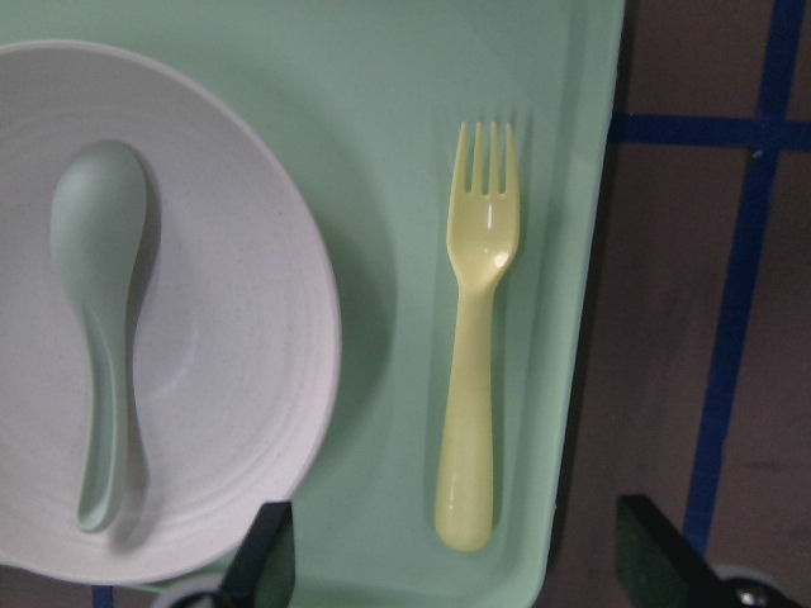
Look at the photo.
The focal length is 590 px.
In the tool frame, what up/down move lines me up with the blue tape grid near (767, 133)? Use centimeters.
11.2 cm up
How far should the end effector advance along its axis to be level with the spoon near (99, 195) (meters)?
0.059 m
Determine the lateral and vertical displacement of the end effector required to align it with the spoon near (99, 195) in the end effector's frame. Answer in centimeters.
12.3 cm left / 9.2 cm up
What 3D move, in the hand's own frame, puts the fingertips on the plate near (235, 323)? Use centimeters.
7.9 cm left / 4.4 cm up / 7.0 cm forward
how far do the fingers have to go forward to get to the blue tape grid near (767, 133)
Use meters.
0.050 m
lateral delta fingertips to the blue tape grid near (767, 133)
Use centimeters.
10.9 cm right
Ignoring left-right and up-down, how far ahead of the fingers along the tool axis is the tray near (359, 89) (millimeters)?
65 mm
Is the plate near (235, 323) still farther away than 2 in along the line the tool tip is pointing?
Yep
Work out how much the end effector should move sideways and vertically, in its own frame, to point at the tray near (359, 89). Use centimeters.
3.0 cm left / 13.0 cm up
